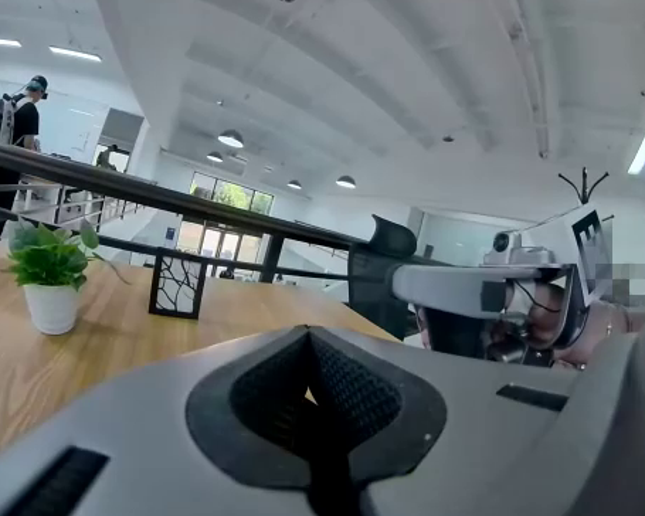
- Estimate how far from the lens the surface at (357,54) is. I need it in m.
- 2.27 m
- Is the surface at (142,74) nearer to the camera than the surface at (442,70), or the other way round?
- the surface at (142,74)
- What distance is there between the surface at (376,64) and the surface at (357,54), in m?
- 0.32 m
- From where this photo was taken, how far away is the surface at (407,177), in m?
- 4.99 m
